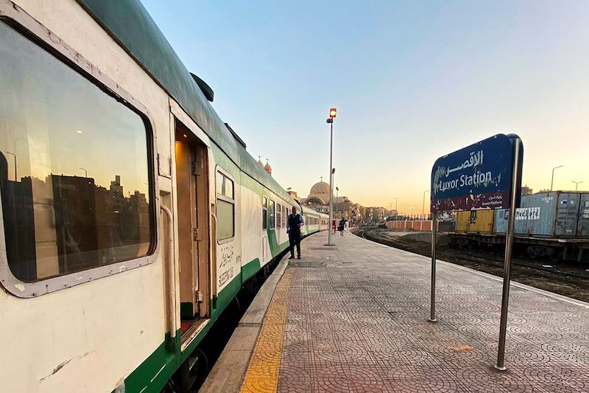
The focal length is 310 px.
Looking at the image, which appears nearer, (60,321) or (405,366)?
(60,321)

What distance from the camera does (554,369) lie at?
306 centimetres

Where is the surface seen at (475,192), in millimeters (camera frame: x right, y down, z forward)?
(2067, -51, 3518)

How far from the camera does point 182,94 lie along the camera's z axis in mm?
2666

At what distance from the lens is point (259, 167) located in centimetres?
734

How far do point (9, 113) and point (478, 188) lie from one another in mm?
3887

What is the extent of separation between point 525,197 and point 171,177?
2133 cm

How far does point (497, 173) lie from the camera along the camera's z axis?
10.3ft

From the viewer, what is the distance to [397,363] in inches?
124

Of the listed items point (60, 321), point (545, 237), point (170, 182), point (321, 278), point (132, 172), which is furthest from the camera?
point (545, 237)

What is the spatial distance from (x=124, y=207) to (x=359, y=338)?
317cm

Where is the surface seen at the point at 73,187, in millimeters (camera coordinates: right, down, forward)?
(-986, -39, 1371)

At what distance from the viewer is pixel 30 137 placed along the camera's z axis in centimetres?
116

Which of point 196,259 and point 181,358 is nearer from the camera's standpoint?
point 181,358

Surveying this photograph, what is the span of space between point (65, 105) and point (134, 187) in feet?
1.98

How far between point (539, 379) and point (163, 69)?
424 cm

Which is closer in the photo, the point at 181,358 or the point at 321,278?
the point at 181,358

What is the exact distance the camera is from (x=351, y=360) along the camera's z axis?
3197 millimetres

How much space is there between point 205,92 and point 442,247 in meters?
27.5

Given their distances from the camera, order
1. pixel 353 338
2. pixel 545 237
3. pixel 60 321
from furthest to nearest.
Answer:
pixel 545 237 → pixel 353 338 → pixel 60 321

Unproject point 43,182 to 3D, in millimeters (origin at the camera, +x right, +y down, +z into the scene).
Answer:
(-994, -55, 1217)

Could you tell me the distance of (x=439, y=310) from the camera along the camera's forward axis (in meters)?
4.95

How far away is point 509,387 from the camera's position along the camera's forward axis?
2.74m
